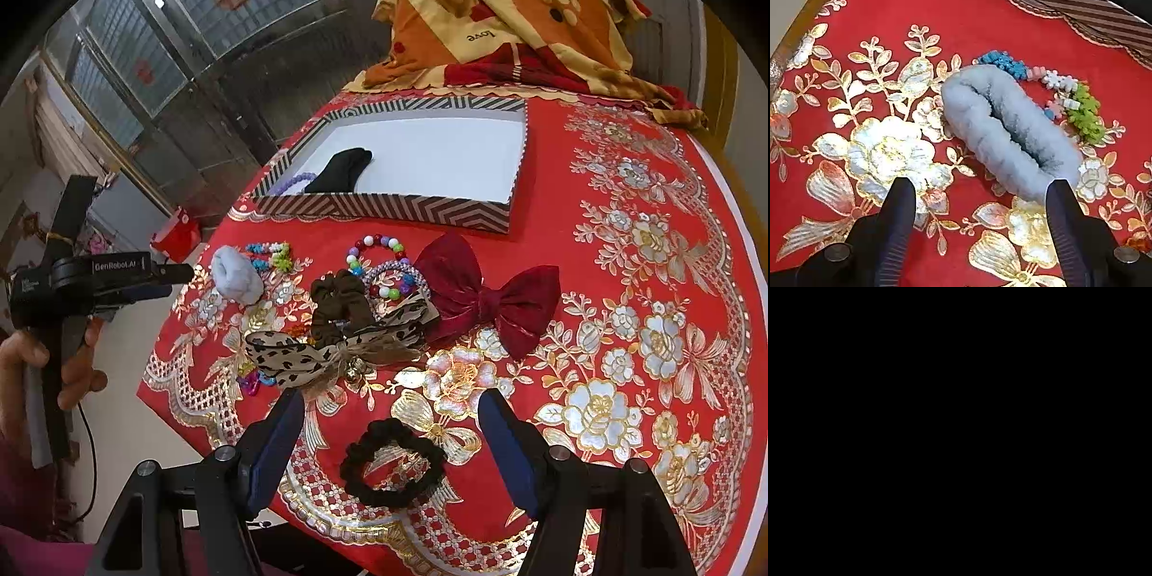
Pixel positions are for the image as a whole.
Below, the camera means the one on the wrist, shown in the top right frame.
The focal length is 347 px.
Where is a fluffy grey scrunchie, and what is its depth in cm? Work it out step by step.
Location: (1012, 126)
Edge pixels: (980, 162), (1038, 106)
Size in pixels = √((1038 − 980)² + (162 − 106)²) = 81 px
Actual size ≈ 3.9 cm
Distance = focal length × actual size / size in pixels = 347 × 3.9 / 81 = 16.7 cm
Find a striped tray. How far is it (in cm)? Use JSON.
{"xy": [1096, 8], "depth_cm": 22.0}
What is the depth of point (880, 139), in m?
0.20
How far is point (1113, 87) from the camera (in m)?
0.23
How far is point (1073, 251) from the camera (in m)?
0.08
